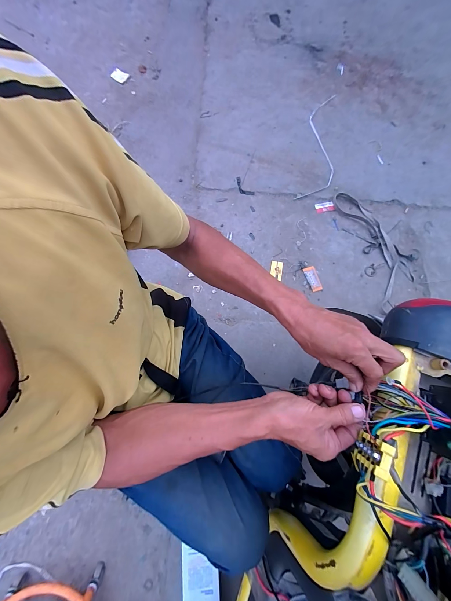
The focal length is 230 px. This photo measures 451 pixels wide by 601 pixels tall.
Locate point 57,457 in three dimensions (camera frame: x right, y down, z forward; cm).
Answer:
(-18.7, 17.5, 25.9)

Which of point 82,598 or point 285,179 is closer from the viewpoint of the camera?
point 82,598

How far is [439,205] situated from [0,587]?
83.84 inches

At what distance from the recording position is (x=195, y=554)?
27.14 inches

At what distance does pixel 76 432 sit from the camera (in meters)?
0.27

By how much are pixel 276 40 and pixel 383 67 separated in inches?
24.20

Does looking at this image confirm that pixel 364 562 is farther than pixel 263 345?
No

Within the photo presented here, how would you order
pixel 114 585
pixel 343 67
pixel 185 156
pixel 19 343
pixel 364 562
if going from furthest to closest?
1. pixel 343 67
2. pixel 185 156
3. pixel 114 585
4. pixel 364 562
5. pixel 19 343

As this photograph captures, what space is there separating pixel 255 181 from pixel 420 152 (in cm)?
85.9

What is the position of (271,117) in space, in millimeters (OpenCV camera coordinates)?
(232, -924, 1147)

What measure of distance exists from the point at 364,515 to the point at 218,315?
71.1 centimetres

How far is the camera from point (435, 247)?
3.351ft

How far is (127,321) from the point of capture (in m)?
0.29

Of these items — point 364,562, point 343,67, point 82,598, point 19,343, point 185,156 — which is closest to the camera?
point 19,343

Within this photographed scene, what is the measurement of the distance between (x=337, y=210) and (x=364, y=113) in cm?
60.6

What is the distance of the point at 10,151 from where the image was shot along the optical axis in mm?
152

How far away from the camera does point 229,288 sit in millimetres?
398

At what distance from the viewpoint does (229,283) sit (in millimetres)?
384

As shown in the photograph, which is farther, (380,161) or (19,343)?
(380,161)

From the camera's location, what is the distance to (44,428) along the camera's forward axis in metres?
0.22

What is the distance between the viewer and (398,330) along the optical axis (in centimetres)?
35.0

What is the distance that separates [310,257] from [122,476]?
981 millimetres

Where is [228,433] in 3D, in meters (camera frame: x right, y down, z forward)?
(0.004, 0.179, 0.313)
